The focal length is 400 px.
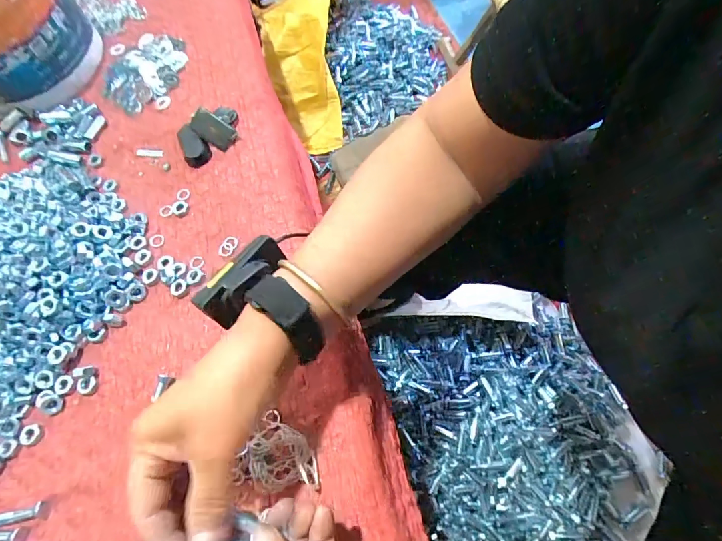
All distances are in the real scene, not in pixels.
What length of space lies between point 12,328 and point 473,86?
43.7 cm

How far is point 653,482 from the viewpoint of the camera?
2.067 ft

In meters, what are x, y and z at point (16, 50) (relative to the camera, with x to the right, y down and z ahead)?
(-0.403, -0.258, 0.468)

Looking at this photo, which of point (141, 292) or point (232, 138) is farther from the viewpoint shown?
point (232, 138)

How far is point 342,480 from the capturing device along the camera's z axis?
300mm

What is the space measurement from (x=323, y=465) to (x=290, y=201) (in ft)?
0.824

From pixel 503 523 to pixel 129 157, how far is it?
0.750m

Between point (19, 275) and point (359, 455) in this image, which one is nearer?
point (359, 455)

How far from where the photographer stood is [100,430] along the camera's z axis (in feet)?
1.134

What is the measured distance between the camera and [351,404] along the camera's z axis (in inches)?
12.87

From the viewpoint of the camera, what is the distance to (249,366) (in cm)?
23.5

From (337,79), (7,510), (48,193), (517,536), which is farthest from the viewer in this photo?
(337,79)

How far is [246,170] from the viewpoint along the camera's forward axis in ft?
1.421

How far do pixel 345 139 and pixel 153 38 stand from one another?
0.500 meters

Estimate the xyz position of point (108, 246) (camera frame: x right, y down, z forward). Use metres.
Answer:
(-0.258, -0.024, 0.409)

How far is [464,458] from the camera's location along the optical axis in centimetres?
61.3

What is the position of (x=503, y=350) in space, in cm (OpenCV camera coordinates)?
(25.0, 14.0, 70.1)

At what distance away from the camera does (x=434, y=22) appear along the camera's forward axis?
1137 mm

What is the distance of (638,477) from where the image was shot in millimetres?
636

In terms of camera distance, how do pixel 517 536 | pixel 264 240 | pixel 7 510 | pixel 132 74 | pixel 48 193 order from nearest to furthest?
pixel 264 240 < pixel 7 510 < pixel 48 193 < pixel 132 74 < pixel 517 536

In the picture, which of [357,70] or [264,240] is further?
[357,70]

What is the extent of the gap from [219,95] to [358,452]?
426 mm

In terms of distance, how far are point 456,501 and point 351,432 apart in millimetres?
409
